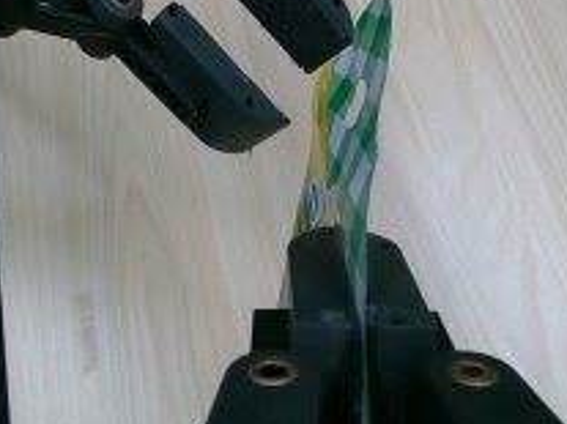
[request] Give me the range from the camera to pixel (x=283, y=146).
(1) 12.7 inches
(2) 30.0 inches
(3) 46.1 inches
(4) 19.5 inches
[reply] 1
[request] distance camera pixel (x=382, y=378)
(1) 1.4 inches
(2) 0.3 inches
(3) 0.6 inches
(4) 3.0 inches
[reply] 4
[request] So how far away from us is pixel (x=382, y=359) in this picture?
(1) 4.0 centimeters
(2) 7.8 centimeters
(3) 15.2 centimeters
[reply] 2
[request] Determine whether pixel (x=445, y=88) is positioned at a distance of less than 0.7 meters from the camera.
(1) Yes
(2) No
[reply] 1
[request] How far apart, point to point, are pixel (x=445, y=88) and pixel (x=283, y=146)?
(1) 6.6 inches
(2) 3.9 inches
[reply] 2
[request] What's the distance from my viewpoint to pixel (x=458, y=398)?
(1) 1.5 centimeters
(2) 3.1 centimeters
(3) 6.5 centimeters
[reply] 3
